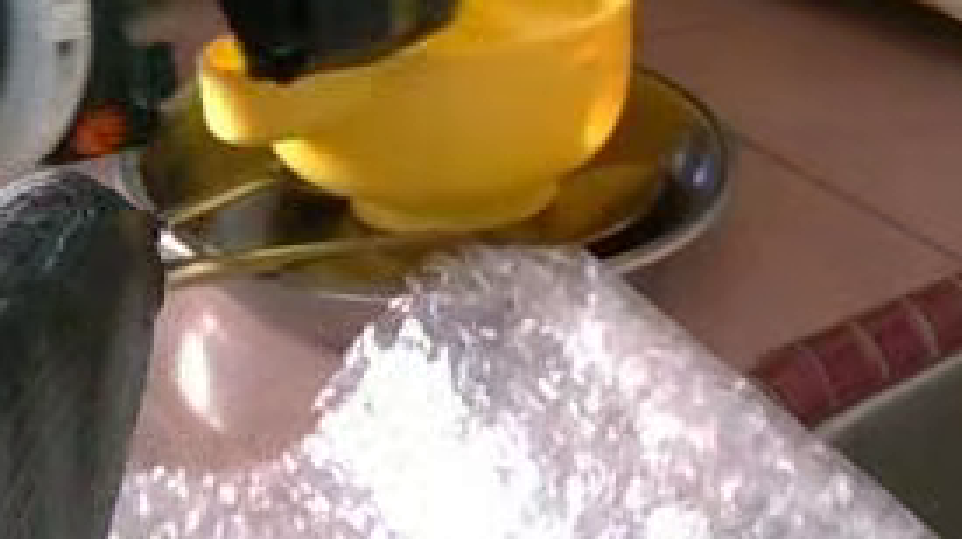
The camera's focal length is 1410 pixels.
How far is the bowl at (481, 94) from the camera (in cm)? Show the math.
Actual size ≈ 10.8 cm
Endpoints: (234, 144), (632, 64)
Size in the image = sqrt((632 - 234)^2 + (144 - 64)^2) = 406 px
Distance from the camera = focal length * actual size / size in the image = 1410 * 10.8 / 406 = 37.5 cm
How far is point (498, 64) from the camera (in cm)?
35.4
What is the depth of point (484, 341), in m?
0.281
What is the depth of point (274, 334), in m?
0.357
